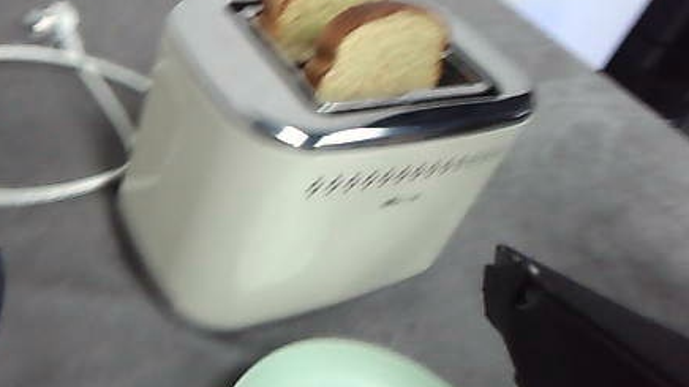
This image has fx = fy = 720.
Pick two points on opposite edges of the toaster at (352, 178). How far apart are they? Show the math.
True size ≈ 23.8 cm
Endpoints: (137, 142), (474, 199)
Size in pixels = √((474 − 137)² + (199 − 142)²) = 342 px
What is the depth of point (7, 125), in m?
0.58
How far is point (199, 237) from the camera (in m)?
0.43
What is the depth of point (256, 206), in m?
0.41
